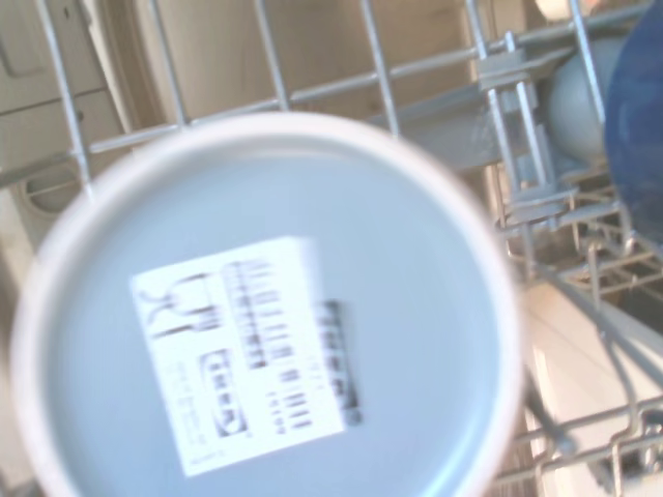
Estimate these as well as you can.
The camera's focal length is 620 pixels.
estimated 3D distance, the spot at x=132, y=90 to the spot at x=587, y=128 (millimetres): 314
the spot at x=132, y=90 depth (from camera) (millimetres): 413
nearer of the spot at x=124, y=104 and the spot at x=520, y=46: spot at x=520, y=46
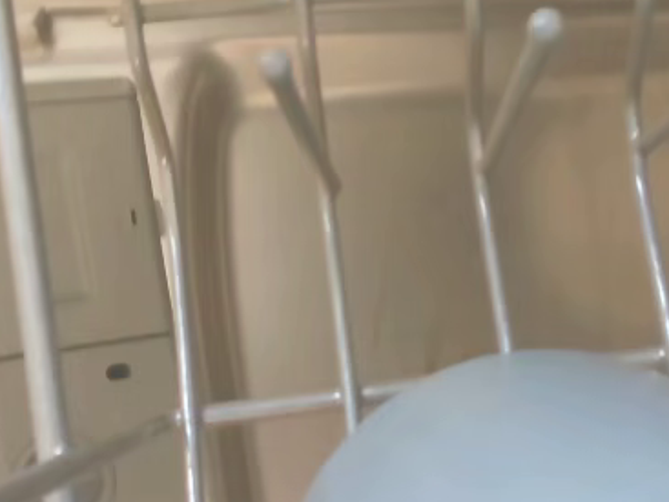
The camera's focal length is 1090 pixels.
estimated 3D distance, the spot at x=6, y=234 to the spot at x=350, y=0 (millimetres): 180
the spot at x=350, y=0 depth (from camera) (millimetres): 488
